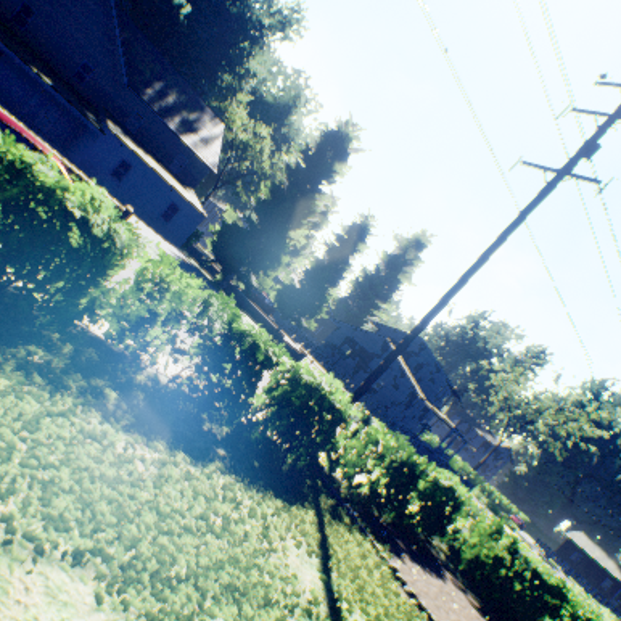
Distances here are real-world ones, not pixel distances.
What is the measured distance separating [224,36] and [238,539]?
56180 millimetres

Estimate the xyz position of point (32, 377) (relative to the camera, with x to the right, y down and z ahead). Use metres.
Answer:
(-2.98, 0.71, 5.13)

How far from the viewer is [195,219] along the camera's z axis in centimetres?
4070

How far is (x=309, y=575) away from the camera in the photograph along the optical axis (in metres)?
6.71

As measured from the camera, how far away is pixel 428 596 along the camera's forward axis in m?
10.5

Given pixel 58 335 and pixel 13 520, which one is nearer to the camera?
pixel 13 520

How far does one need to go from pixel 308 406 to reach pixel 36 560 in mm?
6675

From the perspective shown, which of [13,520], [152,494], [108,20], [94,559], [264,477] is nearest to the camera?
[13,520]

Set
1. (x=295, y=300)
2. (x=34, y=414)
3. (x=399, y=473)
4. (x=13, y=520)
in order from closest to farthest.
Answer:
1. (x=13, y=520)
2. (x=34, y=414)
3. (x=399, y=473)
4. (x=295, y=300)

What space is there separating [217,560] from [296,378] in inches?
176

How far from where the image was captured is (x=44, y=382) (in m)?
5.20

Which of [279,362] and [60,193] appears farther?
[279,362]

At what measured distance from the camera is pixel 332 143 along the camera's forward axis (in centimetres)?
3878

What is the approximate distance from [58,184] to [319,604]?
5.83m

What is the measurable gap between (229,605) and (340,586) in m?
2.96

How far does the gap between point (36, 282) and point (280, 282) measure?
7308cm

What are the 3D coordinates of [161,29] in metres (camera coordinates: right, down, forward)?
(-13.61, -25.24, 45.30)

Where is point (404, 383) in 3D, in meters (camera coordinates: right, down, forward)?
(8.99, 7.39, 53.48)

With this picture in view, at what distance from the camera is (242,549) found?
5706mm

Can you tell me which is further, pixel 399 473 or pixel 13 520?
pixel 399 473

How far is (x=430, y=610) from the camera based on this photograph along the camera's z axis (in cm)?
969

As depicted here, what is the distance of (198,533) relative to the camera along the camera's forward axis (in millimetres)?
5320

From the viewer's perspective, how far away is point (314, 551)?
7450 millimetres
